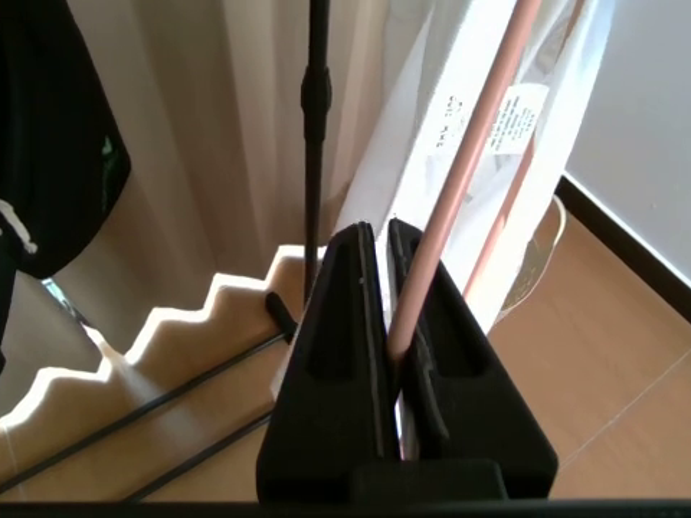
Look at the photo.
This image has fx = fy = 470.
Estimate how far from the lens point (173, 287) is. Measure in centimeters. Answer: 112.5
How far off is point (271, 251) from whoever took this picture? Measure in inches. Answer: 51.4
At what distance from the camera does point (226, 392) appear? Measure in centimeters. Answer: 116.6
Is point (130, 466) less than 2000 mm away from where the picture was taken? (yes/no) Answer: Yes.
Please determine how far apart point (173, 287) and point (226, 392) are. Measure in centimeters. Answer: 29.0
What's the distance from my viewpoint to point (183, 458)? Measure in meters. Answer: 1.072
